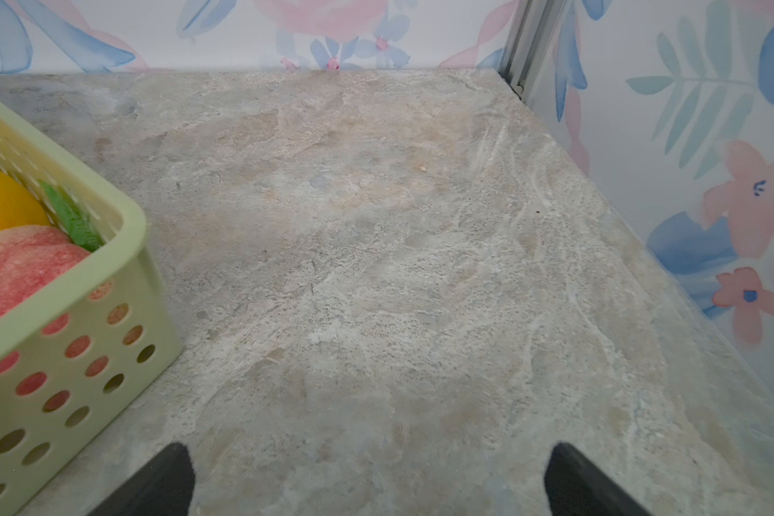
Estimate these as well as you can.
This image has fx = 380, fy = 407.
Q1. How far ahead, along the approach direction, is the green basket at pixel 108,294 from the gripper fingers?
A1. The green basket at pixel 108,294 is 4.6 cm ahead.

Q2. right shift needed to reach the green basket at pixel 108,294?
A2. no

